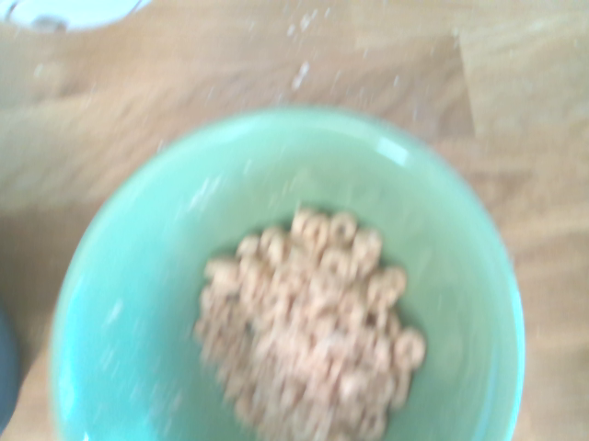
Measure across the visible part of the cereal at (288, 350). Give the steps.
Real span ≈ 8.9 cm
Opposite edges: (223, 389), (405, 284)
Span in the image = √((405 - 223)² + (389 - 284)²) = 210 px
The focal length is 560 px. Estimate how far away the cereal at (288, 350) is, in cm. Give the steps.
Depth = focal length × real span / span in the image = 560 × 8.9 / 210 = 23.7 cm
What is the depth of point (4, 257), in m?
0.265
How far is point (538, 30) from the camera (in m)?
0.263
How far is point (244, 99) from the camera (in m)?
0.268
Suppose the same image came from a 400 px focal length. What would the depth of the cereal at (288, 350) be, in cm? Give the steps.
Depth = focal length × real span / span in the image = 400 × 8.9 / 210 = 17.0 cm
